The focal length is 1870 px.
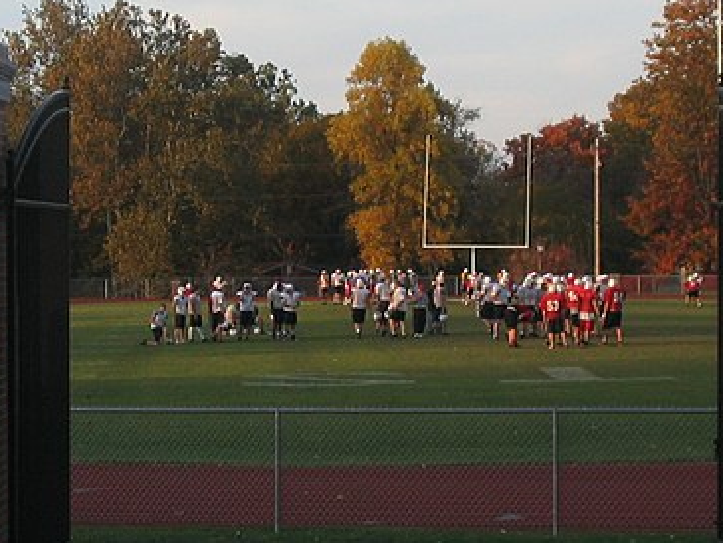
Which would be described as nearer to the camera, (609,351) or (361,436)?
(361,436)

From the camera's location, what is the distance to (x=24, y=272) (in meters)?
12.1

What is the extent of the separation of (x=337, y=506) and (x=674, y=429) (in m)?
8.06

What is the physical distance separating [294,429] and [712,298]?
184 feet

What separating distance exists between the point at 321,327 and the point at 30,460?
46908 millimetres

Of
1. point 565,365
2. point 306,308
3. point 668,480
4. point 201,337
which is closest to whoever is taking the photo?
point 668,480

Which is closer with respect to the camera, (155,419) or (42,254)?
(42,254)

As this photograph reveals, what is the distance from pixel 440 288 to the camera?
54.5 m

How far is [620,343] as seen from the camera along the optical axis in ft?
149

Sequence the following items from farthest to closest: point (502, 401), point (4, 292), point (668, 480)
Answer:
point (502, 401), point (668, 480), point (4, 292)

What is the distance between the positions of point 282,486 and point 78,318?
49.4m

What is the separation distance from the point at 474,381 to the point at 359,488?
1457cm

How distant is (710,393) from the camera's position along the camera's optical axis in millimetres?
30562

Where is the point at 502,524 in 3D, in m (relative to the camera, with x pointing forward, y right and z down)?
(17.44, 1.31, 2.36)

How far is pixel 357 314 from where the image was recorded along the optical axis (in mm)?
52435

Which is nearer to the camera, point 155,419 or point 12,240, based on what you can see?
point 12,240

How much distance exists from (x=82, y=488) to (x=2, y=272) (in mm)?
8271

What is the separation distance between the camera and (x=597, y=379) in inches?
1359

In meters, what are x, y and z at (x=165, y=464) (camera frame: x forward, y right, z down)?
(21.60, -2.28, 2.24)

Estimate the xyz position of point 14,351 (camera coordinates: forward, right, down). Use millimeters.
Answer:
(11886, -2215, 513)

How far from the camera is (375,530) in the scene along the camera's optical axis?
55.1 ft

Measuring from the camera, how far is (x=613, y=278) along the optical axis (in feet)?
160

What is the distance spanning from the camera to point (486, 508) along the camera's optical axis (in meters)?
18.4
